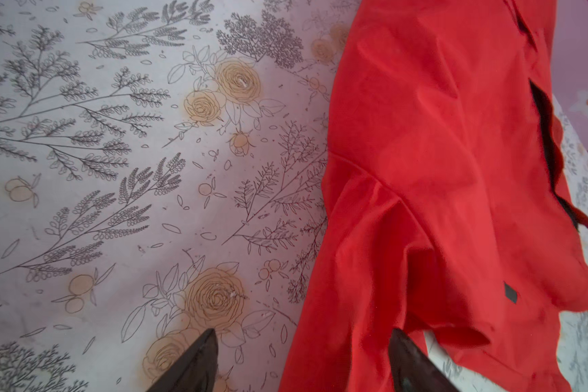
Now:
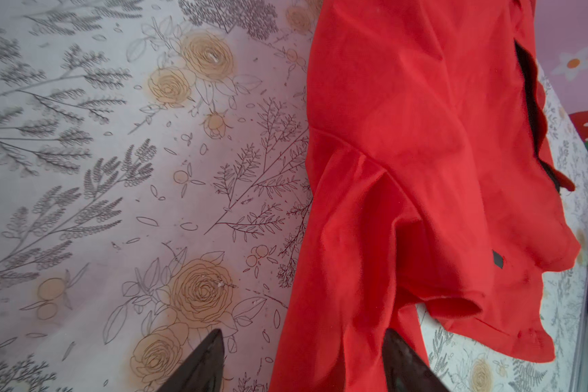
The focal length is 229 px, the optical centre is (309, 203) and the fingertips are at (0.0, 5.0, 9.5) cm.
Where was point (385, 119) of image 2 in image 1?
[401, 149]
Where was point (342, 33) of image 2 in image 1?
[363, 69]
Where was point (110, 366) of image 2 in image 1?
[124, 364]
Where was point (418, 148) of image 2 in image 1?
[431, 179]
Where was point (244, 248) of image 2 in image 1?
[258, 260]
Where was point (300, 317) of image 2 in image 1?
[309, 331]
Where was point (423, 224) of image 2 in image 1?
[434, 253]
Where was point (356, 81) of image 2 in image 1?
[375, 113]
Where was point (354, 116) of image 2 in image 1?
[372, 145]
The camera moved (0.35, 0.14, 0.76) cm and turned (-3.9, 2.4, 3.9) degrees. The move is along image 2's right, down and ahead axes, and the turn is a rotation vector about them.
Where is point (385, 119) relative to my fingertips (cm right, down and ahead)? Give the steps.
Match in image 1: (401, 149)
Lens distortion: small
Corrected for the turn = (401, 149) rotated by (3.9, -2.4, -3.9) degrees = (387, 127)
Disparity in y = 127 - 119 = 8 px, too small to triangulate
Depth ≈ 13.9 cm
Right of the camera ≈ 4.6 cm
Down from the camera ≈ -4.8 cm
Offset = (right, down, depth) - fingertips = (4.6, -4.8, 13.9) - (0.0, 5.0, 9.5) = (4.6, -9.8, 4.4) cm
Between the fingers? no
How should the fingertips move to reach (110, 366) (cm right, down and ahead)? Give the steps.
Match in image 1: (124, 364)
Lens distortion: small
Corrected for the turn = (124, 364) rotated by (3.9, -2.4, -3.9) degrees = (128, 359)
Disparity in x = 128 - 110 = 18 px
Pixels from centre = 128 - 309 = -181 px
Depth = (focal length × move right - pixels from centre × move ahead) / disparity = (229 × 0.35 - (-181) × 0.76) / 18 = (80.15 - (-137.56)) / 18 = 217.71 / 18 = 12.1 cm
Right of the camera ≈ -10.5 cm
Down from the camera ≈ 8.1 cm
Offset = (right, down, depth) - fingertips = (-10.5, 8.1, 12.1) - (0.0, 5.0, 9.5) = (-10.5, 3.1, 2.6) cm
Between the fingers? no
